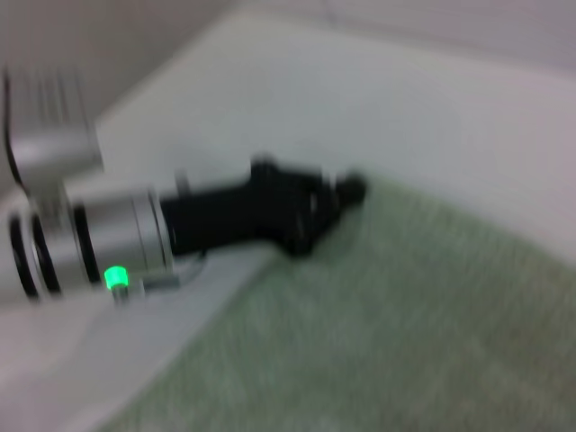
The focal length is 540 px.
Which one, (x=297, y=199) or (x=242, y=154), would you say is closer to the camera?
(x=297, y=199)

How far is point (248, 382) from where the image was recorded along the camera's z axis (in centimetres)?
35.2

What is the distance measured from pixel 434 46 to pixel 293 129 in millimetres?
148

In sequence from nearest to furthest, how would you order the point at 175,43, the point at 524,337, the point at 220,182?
the point at 524,337, the point at 220,182, the point at 175,43

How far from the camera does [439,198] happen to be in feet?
1.266

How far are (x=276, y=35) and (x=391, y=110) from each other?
237 mm

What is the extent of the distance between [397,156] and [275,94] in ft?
0.608

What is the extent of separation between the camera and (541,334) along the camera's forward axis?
0.295 metres

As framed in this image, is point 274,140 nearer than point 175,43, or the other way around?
point 274,140

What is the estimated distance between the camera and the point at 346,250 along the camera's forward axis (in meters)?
0.383

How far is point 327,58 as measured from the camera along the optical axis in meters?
0.567

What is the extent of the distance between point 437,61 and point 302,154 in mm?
144

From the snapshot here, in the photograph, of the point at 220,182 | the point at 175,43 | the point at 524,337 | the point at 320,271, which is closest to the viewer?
the point at 524,337

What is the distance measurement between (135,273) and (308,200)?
0.120 meters

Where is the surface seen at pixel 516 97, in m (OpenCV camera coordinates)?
(0.168, -0.091, 0.417)

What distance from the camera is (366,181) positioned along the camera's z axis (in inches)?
16.43

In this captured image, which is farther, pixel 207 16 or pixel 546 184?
pixel 207 16

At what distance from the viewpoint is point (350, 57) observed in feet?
1.800

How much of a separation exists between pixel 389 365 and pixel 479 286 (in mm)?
71

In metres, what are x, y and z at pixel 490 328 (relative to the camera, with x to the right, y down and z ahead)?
(0.110, 0.062, 0.308)

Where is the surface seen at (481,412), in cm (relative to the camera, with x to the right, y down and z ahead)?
(9.6, 10.1, 28.4)

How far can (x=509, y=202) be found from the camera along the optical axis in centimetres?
36.0

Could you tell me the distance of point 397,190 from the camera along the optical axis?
401 mm
